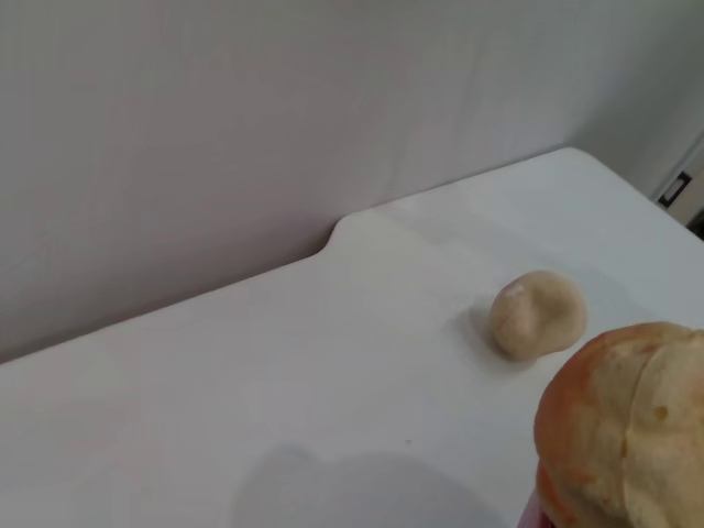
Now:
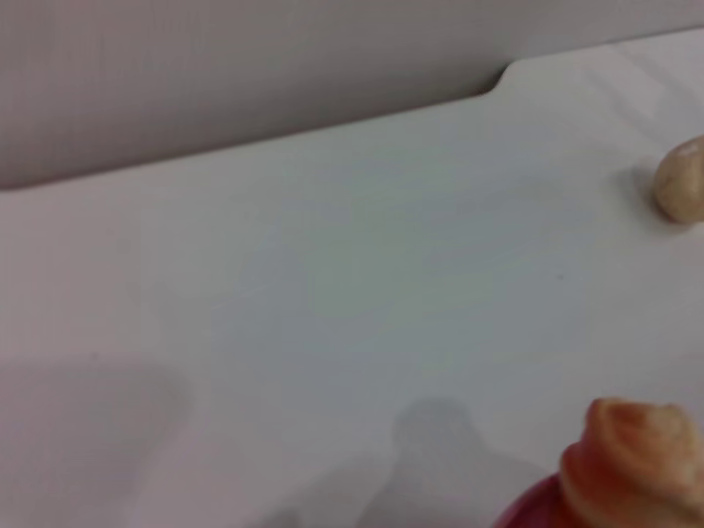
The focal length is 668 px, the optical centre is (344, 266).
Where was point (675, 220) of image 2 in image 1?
[516, 358]
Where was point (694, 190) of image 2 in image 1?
[527, 328]
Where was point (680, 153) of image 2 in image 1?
[508, 293]
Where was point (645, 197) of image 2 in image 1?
[484, 337]
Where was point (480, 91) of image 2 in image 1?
[315, 246]
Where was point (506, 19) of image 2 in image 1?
[325, 181]
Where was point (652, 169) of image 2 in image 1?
[487, 308]
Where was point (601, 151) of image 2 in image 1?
[436, 295]
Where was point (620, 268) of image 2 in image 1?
[468, 420]
